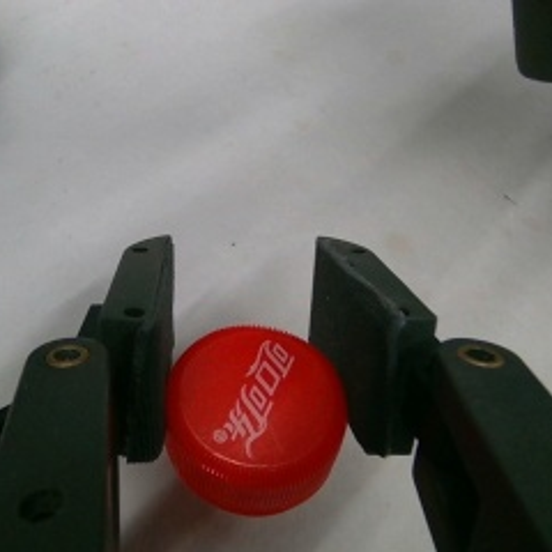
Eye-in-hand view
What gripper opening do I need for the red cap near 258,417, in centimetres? About 2.9 centimetres across.
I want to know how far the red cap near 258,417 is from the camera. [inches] Somewhere near 3.1 inches.
